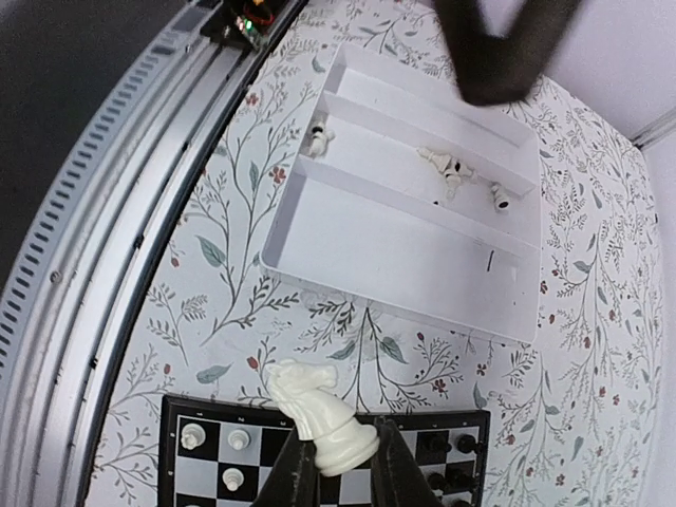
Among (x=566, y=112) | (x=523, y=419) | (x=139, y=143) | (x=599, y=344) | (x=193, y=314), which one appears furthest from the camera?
(x=566, y=112)

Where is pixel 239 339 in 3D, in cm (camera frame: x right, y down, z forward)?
(-8.0, 7.0, 27.4)

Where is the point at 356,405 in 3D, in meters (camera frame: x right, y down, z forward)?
(0.014, 0.128, 0.282)

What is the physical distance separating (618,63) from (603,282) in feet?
1.399

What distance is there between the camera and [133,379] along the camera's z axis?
24.2 centimetres

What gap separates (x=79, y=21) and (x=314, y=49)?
315mm

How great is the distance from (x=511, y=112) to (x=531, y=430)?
0.407 m

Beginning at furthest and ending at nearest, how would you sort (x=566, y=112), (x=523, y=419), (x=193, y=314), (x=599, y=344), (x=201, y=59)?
(x=566, y=112), (x=599, y=344), (x=201, y=59), (x=523, y=419), (x=193, y=314)

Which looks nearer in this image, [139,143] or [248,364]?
[248,364]

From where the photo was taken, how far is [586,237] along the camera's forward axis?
41.3 centimetres

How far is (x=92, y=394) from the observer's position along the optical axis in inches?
8.96

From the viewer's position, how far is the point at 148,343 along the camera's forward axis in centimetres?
25.3

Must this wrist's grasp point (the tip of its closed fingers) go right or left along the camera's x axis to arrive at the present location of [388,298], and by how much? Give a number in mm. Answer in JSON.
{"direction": "right", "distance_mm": 41}

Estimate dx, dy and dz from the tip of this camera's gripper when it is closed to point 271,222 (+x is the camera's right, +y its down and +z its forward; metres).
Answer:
(-0.053, -0.074, 0.180)

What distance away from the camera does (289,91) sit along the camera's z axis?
0.353 m

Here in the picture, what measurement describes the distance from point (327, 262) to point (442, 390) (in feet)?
0.513

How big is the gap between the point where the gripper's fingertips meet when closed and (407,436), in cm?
20.9

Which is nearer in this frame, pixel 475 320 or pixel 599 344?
pixel 475 320

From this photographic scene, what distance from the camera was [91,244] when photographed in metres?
0.259

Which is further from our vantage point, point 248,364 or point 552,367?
point 552,367

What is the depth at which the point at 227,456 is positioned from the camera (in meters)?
0.230

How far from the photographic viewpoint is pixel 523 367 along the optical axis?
332 mm

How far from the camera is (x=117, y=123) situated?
29.3 centimetres

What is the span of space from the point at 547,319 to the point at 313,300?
0.873ft

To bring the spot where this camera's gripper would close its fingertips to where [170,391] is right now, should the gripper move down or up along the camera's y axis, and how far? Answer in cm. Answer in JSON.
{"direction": "down", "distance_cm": 5.8}

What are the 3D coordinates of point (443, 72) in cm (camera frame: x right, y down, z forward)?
(13.7, -23.7, 42.4)

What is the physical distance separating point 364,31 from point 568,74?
0.432 m
